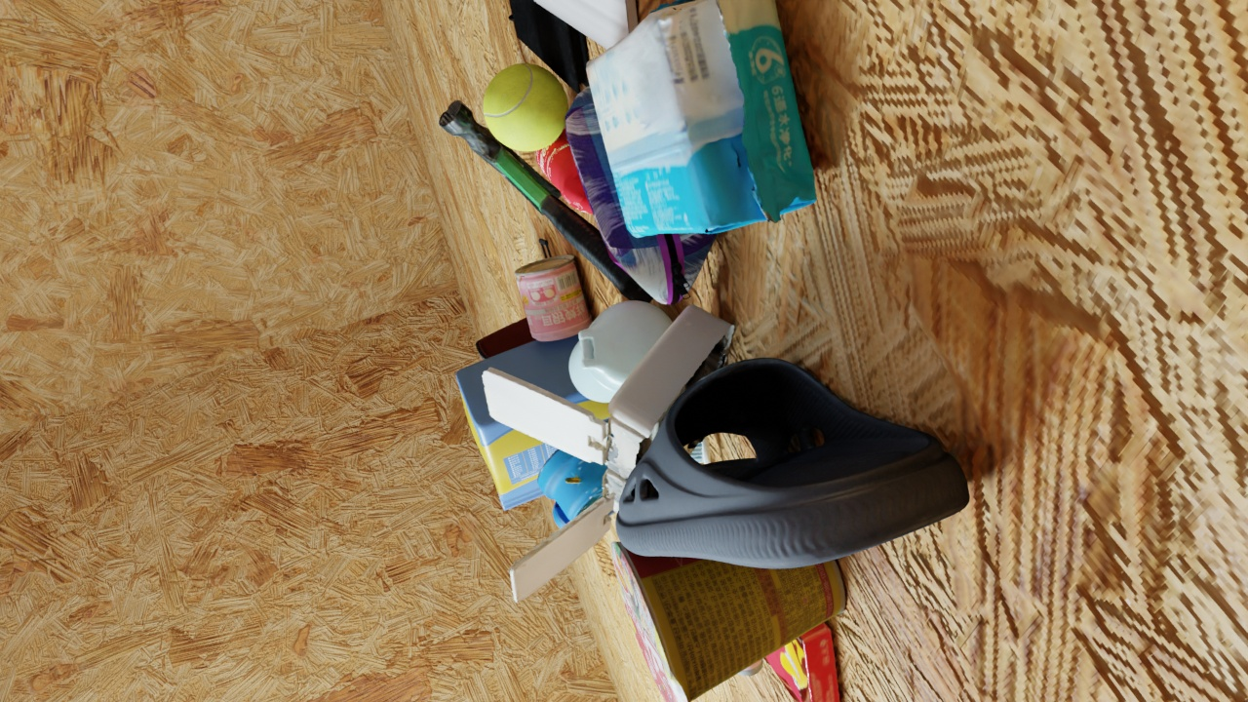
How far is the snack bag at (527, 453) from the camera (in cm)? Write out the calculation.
Edges: (485, 359), (539, 497)
Real size across the view ≈ 16.6 cm
Size in pixels = √((539 - 485)² + (497 - 359)²) = 148 px
Focal length ≈ 890 px
Depth = focal length × real size / size in pixels = 890 × 16.6 / 148 = 99.8 cm
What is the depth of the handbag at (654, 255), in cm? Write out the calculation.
Edges: (565, 116), (699, 272)
Real size across the view ≈ 12.8 cm
Size in pixels = √((699 - 565)² + (272 - 116)²) = 206 px
Depth = focal length × real size / size in pixels = 890 × 12.8 / 206 = 55.3 cm
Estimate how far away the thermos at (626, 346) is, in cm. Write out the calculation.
Edges: (651, 303), (580, 393)
Real size across the view ≈ 9.0 cm
Size in pixels = √((651 - 580)² + (393 - 303)²) = 115 px
Depth = focal length × real size / size in pixels = 890 × 9.0 / 115 = 69.7 cm
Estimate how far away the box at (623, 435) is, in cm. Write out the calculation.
Edges: (702, 309), (515, 602)
Real size across the view ≈ 21.7 cm
Size in pixels = √((702 - 515)² + (602 - 309)²) = 348 px
Depth = focal length × real size / size in pixels = 890 × 21.7 / 348 = 55.5 cm
